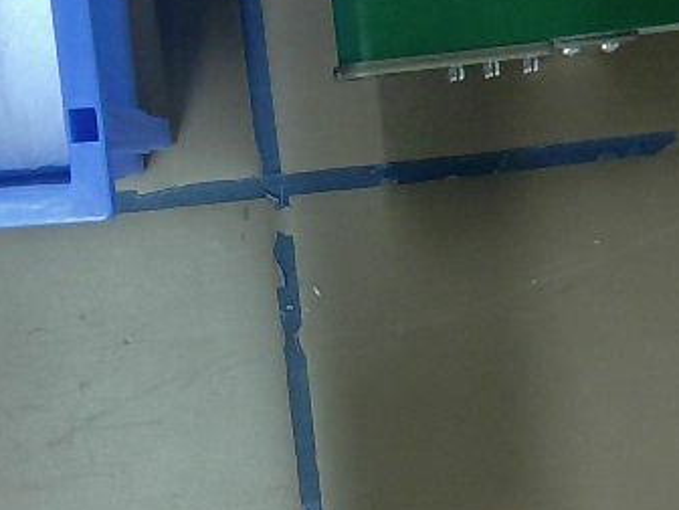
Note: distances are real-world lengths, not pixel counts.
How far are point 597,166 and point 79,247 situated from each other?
9.51 inches

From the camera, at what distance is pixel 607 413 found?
1.479 ft

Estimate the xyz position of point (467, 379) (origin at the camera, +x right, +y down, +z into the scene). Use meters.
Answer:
(0.061, 0.060, 0.447)

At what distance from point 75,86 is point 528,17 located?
0.170 metres

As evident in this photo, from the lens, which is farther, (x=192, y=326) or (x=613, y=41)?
(x=192, y=326)

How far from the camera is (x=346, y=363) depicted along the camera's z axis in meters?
0.444

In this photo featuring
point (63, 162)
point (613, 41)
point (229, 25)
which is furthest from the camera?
point (229, 25)

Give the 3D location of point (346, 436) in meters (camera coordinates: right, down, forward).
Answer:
(0.003, 0.087, 0.447)

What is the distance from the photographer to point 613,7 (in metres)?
0.360

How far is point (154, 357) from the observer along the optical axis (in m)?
0.440

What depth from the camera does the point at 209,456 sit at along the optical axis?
446 millimetres

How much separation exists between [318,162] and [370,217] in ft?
0.114

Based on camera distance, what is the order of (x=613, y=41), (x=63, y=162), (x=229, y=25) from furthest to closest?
(x=229, y=25) > (x=63, y=162) > (x=613, y=41)

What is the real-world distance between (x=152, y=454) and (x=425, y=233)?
168mm

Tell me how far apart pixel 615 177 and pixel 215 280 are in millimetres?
191

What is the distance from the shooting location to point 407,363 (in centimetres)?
44.5

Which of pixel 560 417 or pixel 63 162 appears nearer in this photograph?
pixel 63 162

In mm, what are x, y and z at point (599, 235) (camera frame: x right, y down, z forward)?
(121, -9, 441)

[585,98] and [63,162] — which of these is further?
[585,98]

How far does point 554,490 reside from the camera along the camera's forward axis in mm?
454

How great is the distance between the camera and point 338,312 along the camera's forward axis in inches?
17.36

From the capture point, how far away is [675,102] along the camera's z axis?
0.436 meters

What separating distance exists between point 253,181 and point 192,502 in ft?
0.520
